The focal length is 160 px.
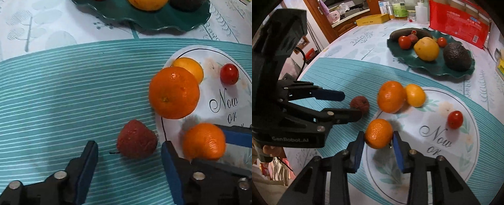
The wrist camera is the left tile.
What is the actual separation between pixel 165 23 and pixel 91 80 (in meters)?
0.121

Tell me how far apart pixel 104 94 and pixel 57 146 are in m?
0.064

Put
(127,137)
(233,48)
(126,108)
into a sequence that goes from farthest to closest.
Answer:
(233,48)
(126,108)
(127,137)

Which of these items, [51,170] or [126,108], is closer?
[51,170]

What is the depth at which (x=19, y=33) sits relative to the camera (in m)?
0.152

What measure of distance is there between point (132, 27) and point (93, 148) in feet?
0.493

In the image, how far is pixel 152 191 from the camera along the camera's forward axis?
0.128 m

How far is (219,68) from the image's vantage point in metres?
0.193

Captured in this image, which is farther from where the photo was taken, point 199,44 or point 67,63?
point 199,44

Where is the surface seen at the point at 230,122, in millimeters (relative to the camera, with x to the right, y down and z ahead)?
(131, 24, 169)

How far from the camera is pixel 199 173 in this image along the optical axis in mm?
76

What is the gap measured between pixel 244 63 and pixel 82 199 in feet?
0.954

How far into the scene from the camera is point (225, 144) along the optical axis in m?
0.114

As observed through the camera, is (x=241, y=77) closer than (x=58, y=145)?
No

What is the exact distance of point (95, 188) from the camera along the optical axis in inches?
4.76

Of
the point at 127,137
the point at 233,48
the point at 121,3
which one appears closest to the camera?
the point at 127,137

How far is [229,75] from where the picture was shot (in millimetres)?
169

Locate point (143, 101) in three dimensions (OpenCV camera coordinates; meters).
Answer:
(0.017, -0.001, 0.154)

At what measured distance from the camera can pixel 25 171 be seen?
0.112 metres

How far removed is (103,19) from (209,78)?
5.99 inches

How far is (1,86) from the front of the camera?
130 mm

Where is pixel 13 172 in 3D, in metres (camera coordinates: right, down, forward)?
(-0.103, 0.063, 0.108)
